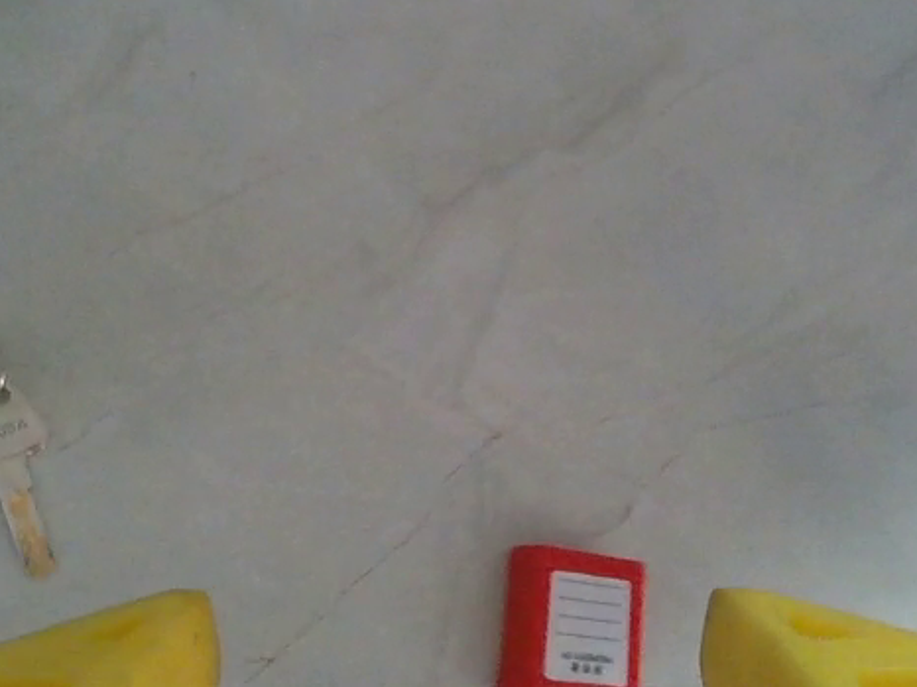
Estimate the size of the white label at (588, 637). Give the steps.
True size: about 3.0 cm
Edge pixels: (585, 684), (593, 576)
Size in the image = sqrt((593 - 585)^2 + (684 - 576)^2) = 108 px
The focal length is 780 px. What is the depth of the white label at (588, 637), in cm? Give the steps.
Distance = focal length * true size / size in the image = 780 * 3.0 / 108 = 21.7 cm
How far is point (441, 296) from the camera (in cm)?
26.3
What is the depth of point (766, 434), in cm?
29.9
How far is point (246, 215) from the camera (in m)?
0.245
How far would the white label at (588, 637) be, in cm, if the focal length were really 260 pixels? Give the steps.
Distance = focal length * true size / size in the image = 260 * 3.0 / 108 = 7.2 cm
